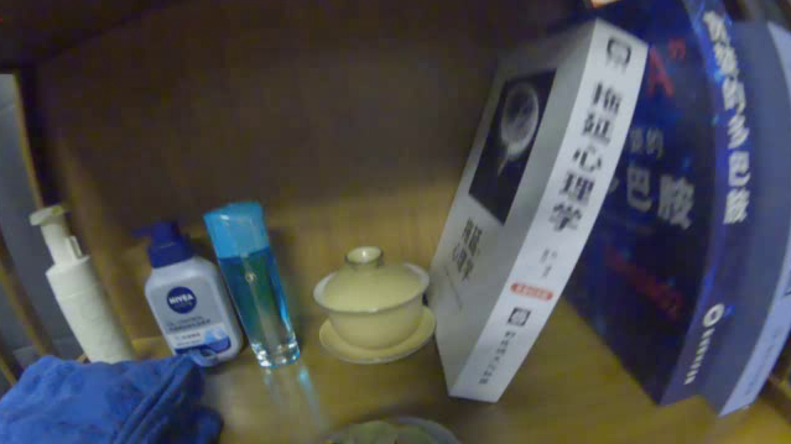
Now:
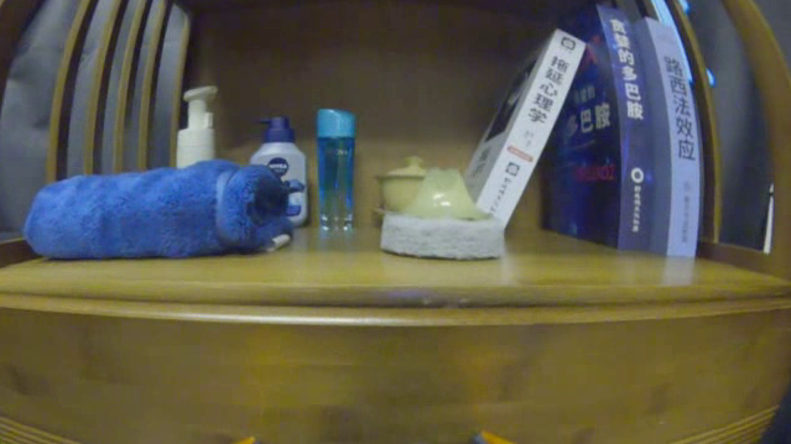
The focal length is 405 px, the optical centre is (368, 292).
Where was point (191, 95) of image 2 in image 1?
[41, 219]
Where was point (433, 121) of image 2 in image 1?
[390, 158]
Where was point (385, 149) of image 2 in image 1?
[322, 213]
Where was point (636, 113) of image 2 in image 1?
[738, 211]
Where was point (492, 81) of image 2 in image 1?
[470, 82]
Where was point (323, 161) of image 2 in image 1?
[237, 285]
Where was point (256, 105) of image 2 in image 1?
[136, 183]
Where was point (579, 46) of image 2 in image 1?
[639, 54]
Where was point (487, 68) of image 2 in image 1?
[458, 57]
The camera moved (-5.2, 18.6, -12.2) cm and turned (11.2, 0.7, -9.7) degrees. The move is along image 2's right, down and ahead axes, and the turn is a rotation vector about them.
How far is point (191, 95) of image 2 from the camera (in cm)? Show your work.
Same point in image 1: (41, 219)
Lens distortion: too large to triangulate
Depth ~ 36.1 cm
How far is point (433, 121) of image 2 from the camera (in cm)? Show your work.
Same point in image 1: (390, 158)
Lens distortion: too large to triangulate
Depth ~ 46.0 cm
